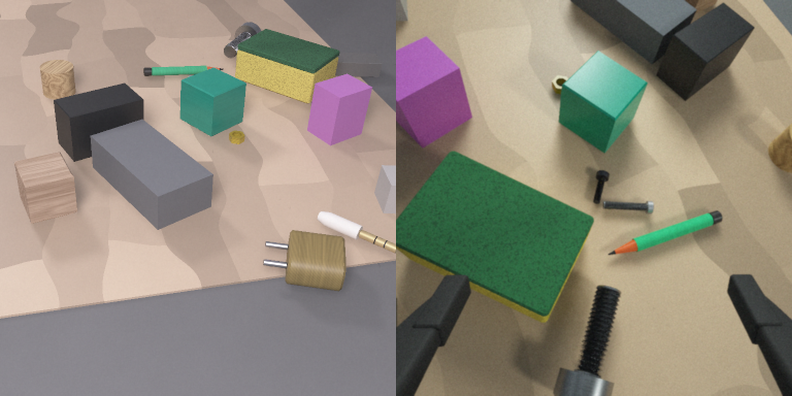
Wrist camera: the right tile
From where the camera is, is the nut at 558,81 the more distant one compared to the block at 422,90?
yes
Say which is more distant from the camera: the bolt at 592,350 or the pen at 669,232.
the pen
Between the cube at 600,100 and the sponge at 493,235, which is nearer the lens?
the sponge
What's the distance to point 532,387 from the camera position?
0.201m
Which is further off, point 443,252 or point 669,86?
point 669,86
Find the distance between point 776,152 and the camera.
0.284m
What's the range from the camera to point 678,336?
0.223m
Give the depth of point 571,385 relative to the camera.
0.179m
